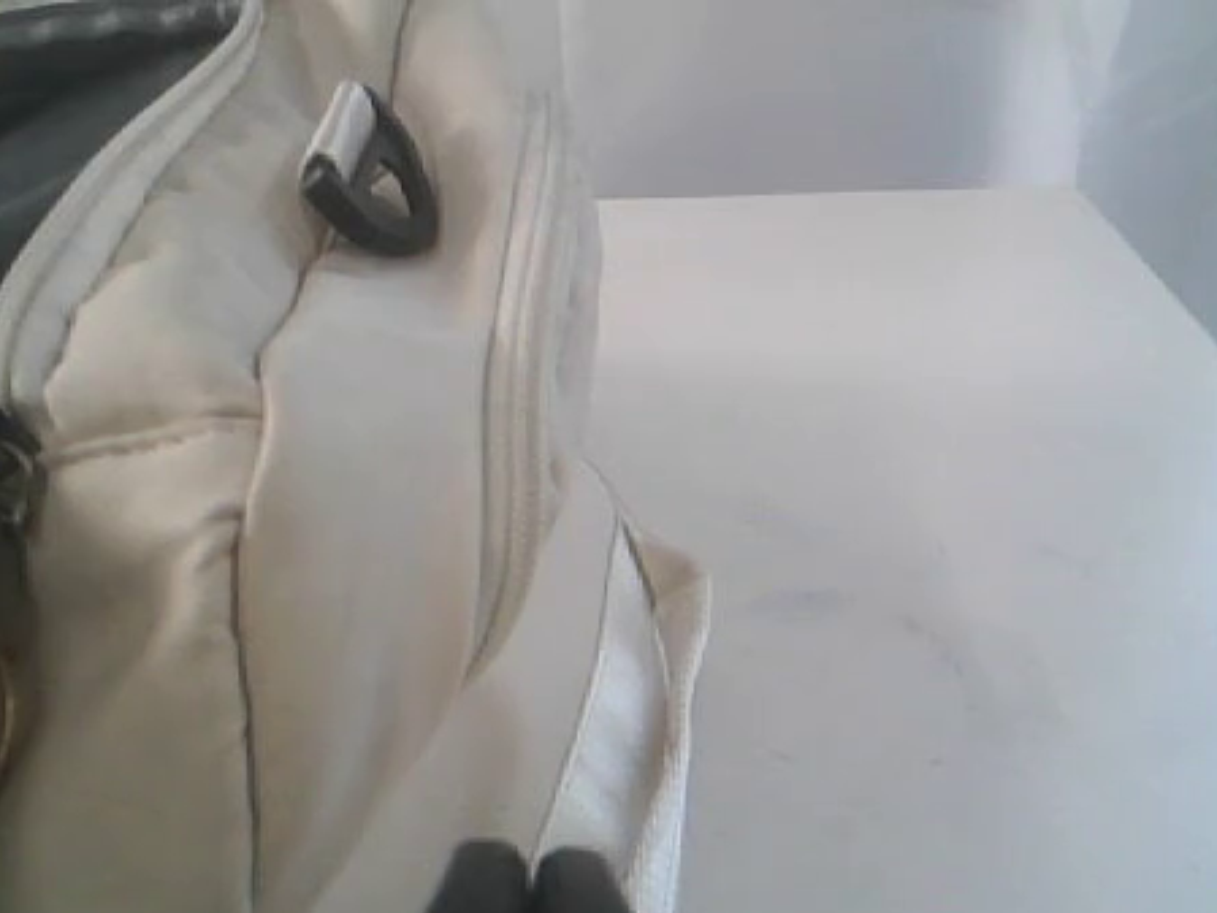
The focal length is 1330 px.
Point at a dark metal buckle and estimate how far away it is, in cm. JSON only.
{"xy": [378, 163], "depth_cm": 27.3}
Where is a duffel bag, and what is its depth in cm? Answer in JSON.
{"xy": [345, 540], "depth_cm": 18.6}
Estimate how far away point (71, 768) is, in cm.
18.6
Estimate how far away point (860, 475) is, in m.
0.487
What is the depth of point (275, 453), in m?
0.182
